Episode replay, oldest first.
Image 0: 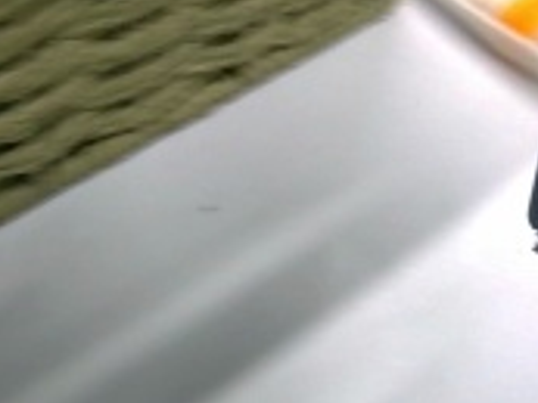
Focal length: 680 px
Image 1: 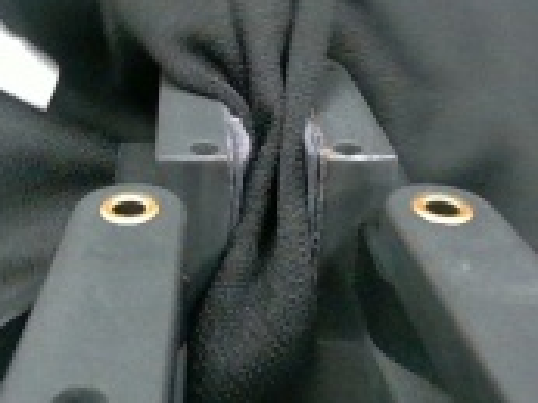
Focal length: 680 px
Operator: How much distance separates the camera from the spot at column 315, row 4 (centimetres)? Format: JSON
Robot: {"result_cm": 12.1}
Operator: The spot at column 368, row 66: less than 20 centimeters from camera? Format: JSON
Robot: {"result": true}
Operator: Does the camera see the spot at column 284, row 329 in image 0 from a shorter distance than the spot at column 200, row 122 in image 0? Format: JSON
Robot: {"result": true}
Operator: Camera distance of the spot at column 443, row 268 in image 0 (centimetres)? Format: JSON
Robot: {"result_cm": 15.4}
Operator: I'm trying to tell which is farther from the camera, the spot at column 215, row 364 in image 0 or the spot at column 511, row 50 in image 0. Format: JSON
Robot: {"result": "spot at column 511, row 50 in image 0"}
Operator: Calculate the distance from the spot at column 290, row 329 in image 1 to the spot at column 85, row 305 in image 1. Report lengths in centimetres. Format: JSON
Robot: {"result_cm": 3.7}
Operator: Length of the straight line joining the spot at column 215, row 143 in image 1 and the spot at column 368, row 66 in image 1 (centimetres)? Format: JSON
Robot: {"result_cm": 5.4}
